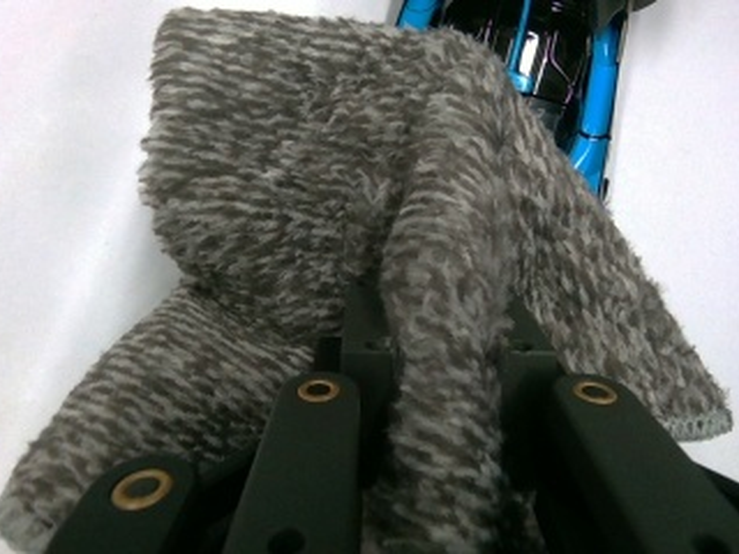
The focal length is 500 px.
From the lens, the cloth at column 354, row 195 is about 4 inches away.
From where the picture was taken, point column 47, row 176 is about 6 inches away.
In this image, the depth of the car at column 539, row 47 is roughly 5 inches.
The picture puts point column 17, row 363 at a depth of 5 inches.
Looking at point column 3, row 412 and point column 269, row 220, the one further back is point column 3, row 412.
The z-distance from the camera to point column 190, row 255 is 4 inches.
